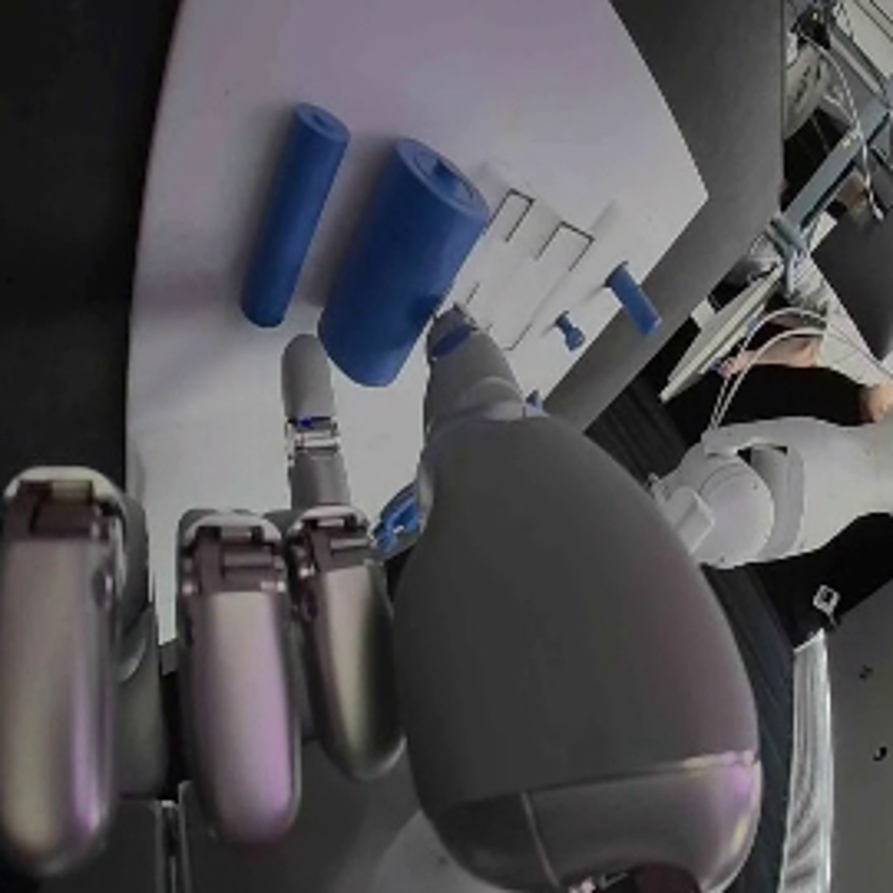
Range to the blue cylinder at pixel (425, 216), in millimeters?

Approximately 115 mm.

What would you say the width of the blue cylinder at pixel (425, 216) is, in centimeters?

Approximately 3.0 cm.

